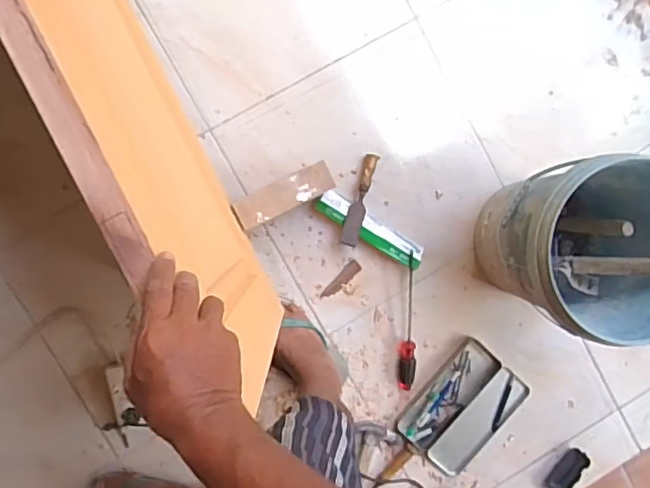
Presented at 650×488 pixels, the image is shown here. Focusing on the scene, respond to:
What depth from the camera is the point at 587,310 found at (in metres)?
1.145

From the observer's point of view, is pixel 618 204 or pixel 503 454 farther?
pixel 503 454

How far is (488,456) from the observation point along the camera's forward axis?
4.319 feet

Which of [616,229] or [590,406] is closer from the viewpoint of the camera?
[616,229]

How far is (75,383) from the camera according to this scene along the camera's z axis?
1.209 m

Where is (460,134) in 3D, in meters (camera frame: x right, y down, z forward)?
(0.301, -0.244, 1.276)

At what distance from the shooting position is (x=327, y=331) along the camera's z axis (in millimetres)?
1257

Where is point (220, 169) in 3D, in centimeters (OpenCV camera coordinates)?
(-21.3, -15.3, 118.9)

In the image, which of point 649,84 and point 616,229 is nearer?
point 616,229

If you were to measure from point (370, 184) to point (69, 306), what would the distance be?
0.651 metres

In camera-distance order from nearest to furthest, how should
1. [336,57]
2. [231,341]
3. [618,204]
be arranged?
[231,341] < [618,204] < [336,57]

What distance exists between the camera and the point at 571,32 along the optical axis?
130.4cm

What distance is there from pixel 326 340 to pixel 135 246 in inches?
29.74

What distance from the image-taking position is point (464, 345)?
1.293 metres

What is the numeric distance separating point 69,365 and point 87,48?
0.740 meters

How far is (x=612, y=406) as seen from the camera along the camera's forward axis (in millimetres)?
1351

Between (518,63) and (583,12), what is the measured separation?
195 millimetres

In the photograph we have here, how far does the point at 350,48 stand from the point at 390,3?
131 millimetres

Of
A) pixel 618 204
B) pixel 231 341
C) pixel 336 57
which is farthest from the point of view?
pixel 336 57

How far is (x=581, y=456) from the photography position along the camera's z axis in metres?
1.321

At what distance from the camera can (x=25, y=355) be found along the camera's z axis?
1195mm

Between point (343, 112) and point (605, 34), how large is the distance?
642 millimetres

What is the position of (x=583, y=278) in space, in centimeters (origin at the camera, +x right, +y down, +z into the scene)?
(52.0, 6.8, 115.9)
